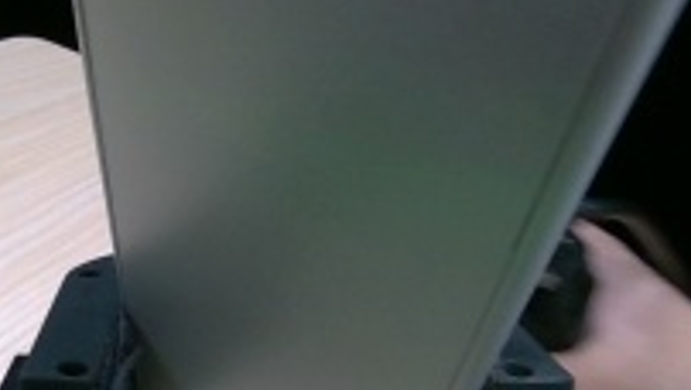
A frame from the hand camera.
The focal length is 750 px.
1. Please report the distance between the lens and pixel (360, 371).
0.072 metres.
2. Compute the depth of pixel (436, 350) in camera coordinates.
0.065 metres.
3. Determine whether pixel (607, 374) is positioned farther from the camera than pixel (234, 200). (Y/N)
Y.
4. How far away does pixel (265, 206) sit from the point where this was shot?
0.066 metres.
